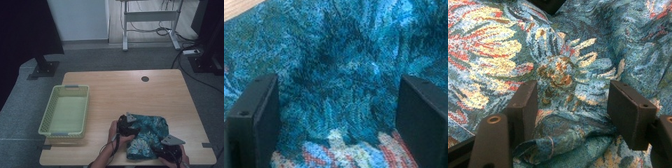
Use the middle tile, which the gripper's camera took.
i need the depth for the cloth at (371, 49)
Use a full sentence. Along the camera's viewing axis, the cloth at (371, 49) is 11.2 cm out.
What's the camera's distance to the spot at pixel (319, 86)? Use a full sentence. In this image, the depth of the spot at pixel (319, 86) is roughly 10.1 cm.
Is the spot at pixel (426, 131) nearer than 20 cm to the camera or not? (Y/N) Y.
